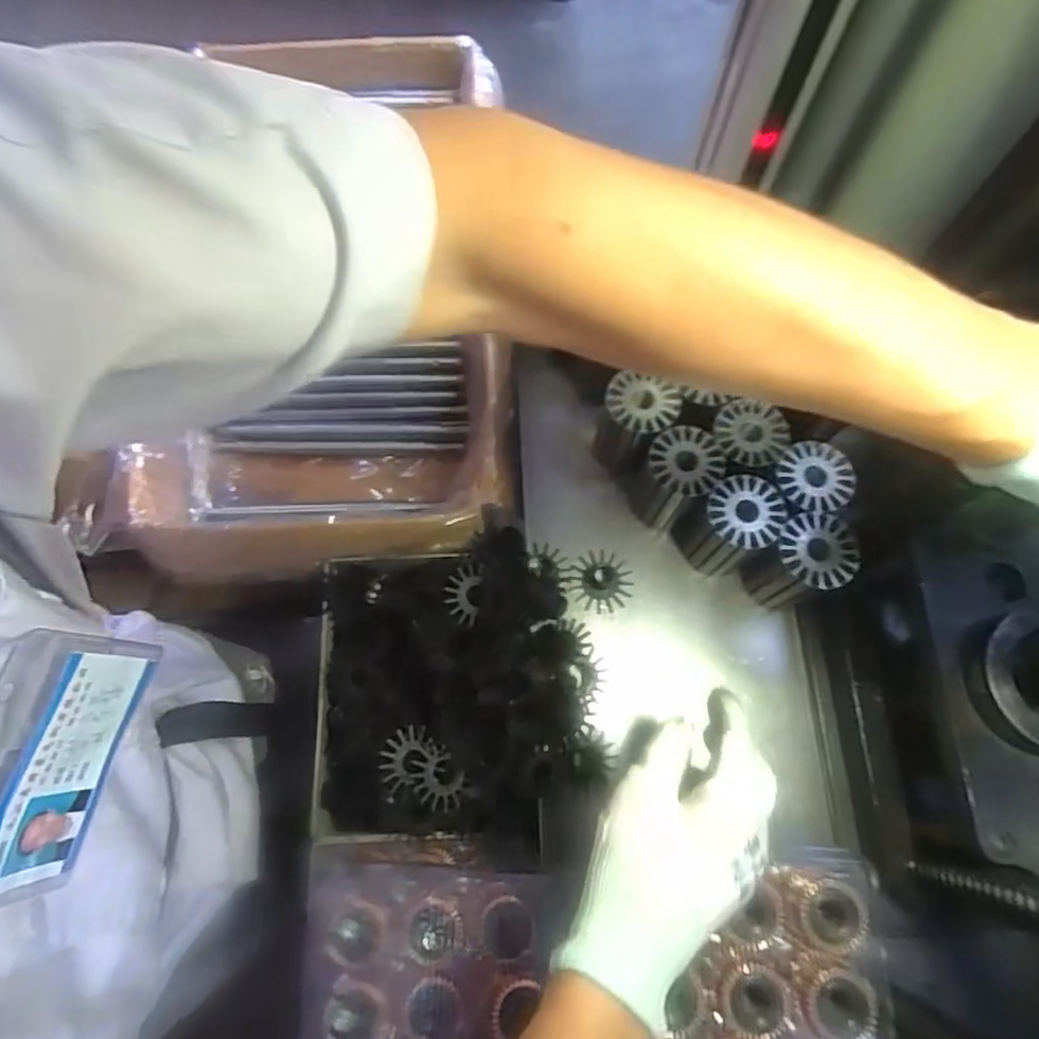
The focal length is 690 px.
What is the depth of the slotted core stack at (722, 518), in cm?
50.6
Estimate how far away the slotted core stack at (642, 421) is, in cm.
53.1
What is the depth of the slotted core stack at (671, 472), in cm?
51.9
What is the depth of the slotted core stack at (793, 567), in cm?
49.7
